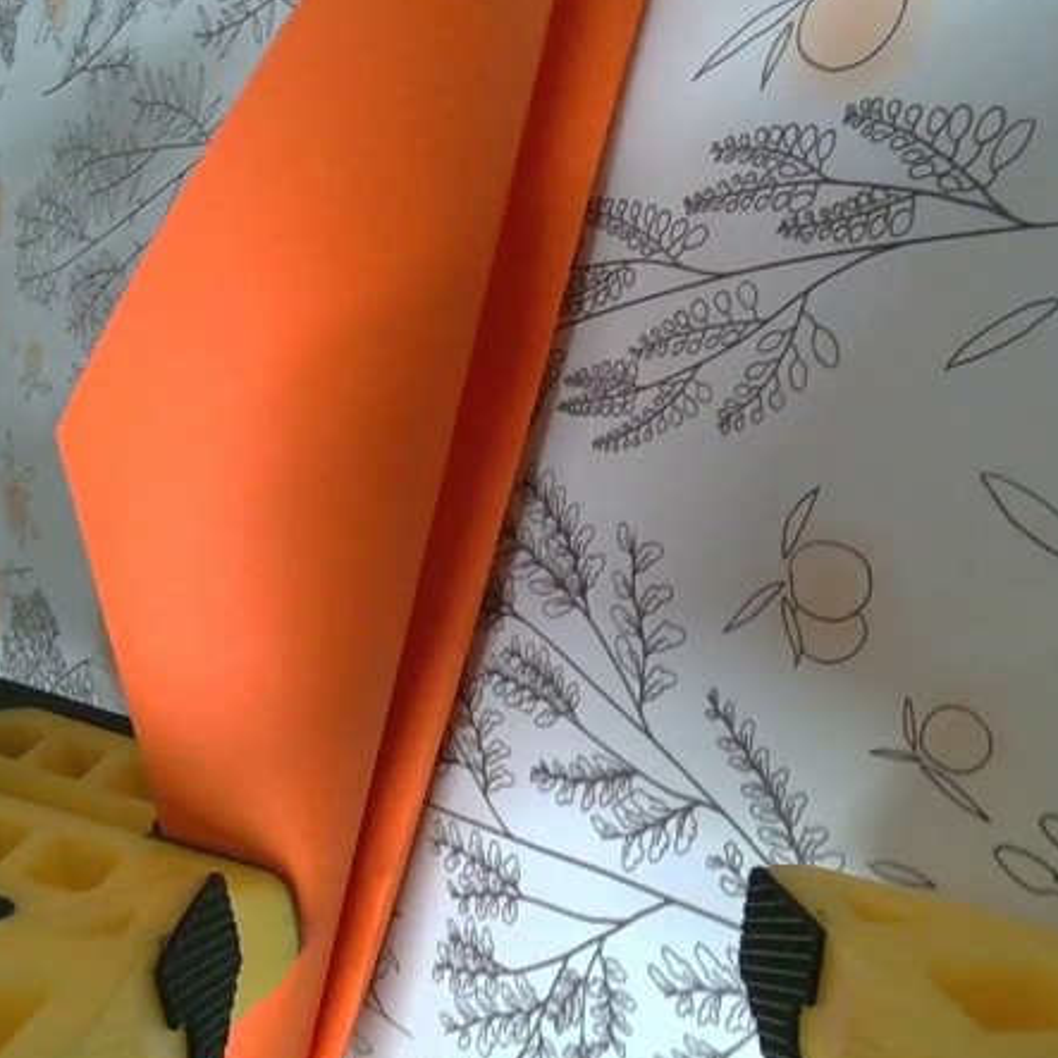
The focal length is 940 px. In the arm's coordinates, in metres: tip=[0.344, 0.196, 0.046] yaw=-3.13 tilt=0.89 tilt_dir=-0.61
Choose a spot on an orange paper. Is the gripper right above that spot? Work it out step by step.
Orange paper: at (321, 354)
Spot straight below the gripper: (674, 845)
Error right in the image ≈ -0.018 m
Error up in the image ≈ 0.059 m
Image right, in the arm's axes = (cos(yaw), sin(yaw)) = (cos(-3.13), sin(-3.13)) = (-1.000, -0.012)
Image up, in the arm's axes = (-sin(yaw), cos(yaw)) = (0.012, -1.000)
Move = error right × image right + error up × image up = -0.018 × (-1.000, -0.012) + 0.059 × (0.012, -1.000) = (0.019, -0.059) m
Target = tip + move = (0.344, 0.196) + (0.019, -0.059) = (0.363, 0.137) m
Length of the move = √(0.019² + (-0.059)²) = 0.062 m
Lined up (within 0.02 m)? 0.062 ≥ 0.02, so no
